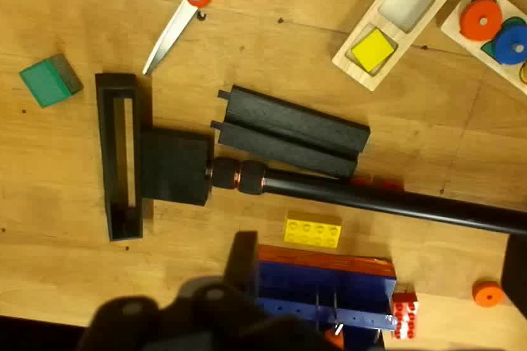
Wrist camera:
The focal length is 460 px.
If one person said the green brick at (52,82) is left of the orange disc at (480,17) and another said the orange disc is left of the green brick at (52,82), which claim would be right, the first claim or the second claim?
the first claim
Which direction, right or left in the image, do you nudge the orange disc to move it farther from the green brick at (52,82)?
right
